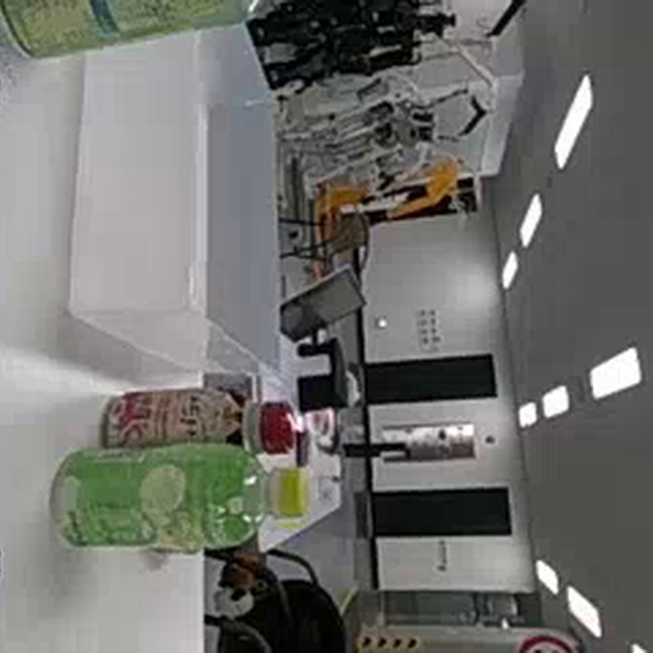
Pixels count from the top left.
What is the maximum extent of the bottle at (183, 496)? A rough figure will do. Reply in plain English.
It's about 16 cm long.
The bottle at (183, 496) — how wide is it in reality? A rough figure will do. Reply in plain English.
I'd say 6 cm.
